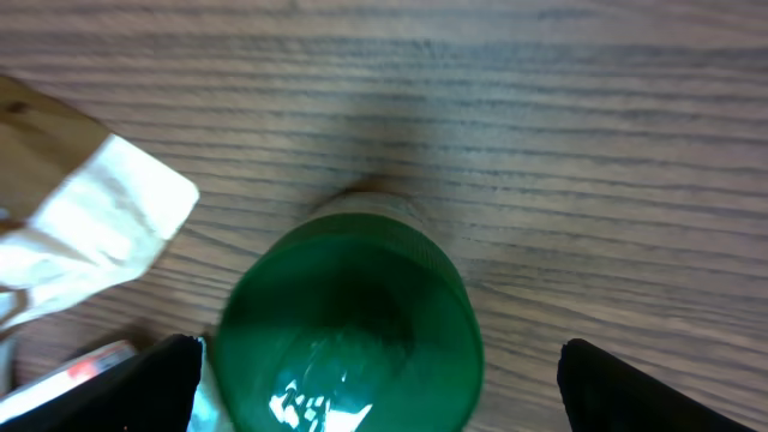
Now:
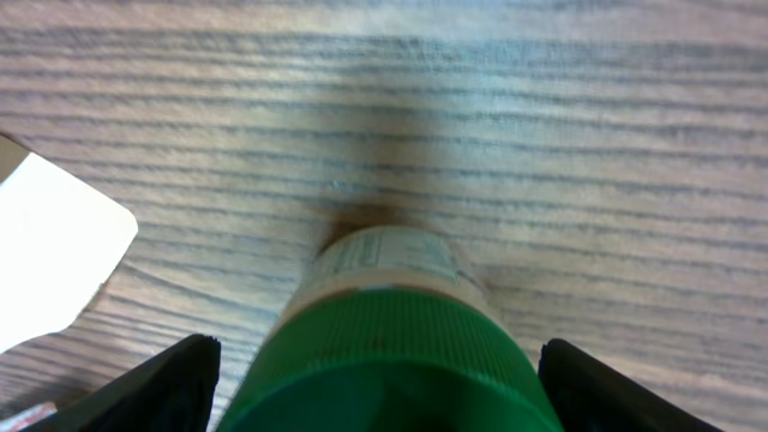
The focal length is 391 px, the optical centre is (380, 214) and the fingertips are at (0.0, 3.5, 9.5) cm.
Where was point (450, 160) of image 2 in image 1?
[455, 138]
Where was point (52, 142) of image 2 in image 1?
[131, 125]
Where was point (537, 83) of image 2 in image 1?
[524, 76]
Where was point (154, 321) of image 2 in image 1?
[208, 275]
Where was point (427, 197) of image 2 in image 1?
[438, 168]
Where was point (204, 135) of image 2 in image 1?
[256, 118]
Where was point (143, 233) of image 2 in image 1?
[202, 200]
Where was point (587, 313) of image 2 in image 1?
[571, 266]
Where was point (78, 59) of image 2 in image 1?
[157, 58]
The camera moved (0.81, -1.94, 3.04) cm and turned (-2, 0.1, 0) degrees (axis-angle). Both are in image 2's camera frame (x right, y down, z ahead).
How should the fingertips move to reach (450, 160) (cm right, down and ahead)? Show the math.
In image 1: (455, 138)
Lens distortion: small
Corrected for the turn = (455, 138) rotated by (2, -0.1, 0) degrees = (455, 124)
Disparity in y = 124 - 160 = -36 px
Pixels from centre = 124 - 214 = -90 px
Depth = (focal length × move down - pixels from centre × move ahead) / disparity = (391 × (-1.94) - (-90) × 3.04) / (-36) = (-758.54 - (-273.6)) / (-36) = -484.94 / (-36) = 13.5 cm
Right of the camera = (x - centre x) × depth / focal length = (450 - 380) × 13.5 / 391 = 2.4 cm
Down from the camera = (y - centre y) × depth / focal length = (160 - 214) × 13.5 / 391 = -1.9 cm
Offset = (right, down, depth) - fingertips = (2.4, -1.9, 13.5) - (0.0, 3.5, 9.5) = (2.4, -5.4, 4.0) cm
Between the fingers? no
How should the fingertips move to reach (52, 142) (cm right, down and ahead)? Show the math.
In image 1: (131, 125)
Lens distortion: small
Corrected for the turn = (131, 125) rotated by (2, -0.1, 0) degrees = (128, 110)
Disparity in x = 128 - 52 = 76 px
Pixels from centre = 128 - 380 = -252 px
Depth = (focal length × move right - pixels from centre × move ahead) / disparity = (391 × 0.81 - (-252) × 3.04) / 76 = (316.71 - (-766.08)) / 76 = 1082.79 / 76 = 14.2 cm
Right of the camera ≈ -12.1 cm
Down from the camera ≈ -2.7 cm
Offset = (right, down, depth) - fingertips = (-12.1, -2.7, 14.2) - (0.0, 3.5, 9.5) = (-12.1, -6.2, 4.7) cm
Between the fingers? no
